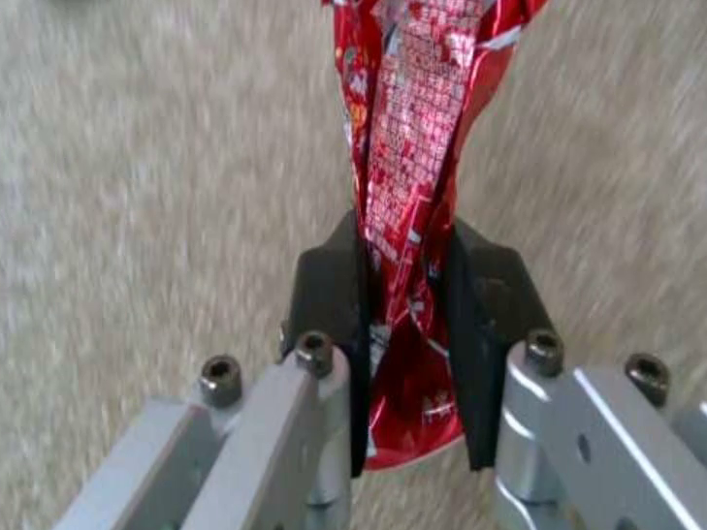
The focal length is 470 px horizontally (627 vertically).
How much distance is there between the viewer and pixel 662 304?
0.156 meters

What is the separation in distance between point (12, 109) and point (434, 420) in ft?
0.783

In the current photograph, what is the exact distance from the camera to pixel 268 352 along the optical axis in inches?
6.92

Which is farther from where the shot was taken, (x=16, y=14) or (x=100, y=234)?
(x=16, y=14)

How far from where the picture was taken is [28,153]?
0.224m

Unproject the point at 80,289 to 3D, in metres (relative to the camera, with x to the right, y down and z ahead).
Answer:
(-0.116, 0.008, 0.198)

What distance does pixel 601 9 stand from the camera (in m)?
0.190

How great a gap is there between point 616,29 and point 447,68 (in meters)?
0.132

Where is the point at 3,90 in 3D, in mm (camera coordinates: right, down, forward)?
(-179, -67, 238)

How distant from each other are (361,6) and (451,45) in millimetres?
21

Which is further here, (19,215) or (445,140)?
(19,215)

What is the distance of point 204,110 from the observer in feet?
0.693

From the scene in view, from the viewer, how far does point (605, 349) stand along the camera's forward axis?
15.5 cm

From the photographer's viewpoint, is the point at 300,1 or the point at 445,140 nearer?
the point at 445,140

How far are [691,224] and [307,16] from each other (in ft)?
0.552

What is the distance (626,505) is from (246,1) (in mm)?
220

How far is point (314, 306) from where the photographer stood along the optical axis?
0.100 m

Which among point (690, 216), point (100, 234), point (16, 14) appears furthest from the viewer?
point (16, 14)

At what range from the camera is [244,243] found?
19.0 centimetres

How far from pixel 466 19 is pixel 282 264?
11.1cm

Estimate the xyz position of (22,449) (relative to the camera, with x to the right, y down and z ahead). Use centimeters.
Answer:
(-12.9, 5.4, 18.3)

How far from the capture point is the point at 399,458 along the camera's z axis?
12.7 cm

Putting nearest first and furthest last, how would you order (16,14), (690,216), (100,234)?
(690,216) < (100,234) < (16,14)
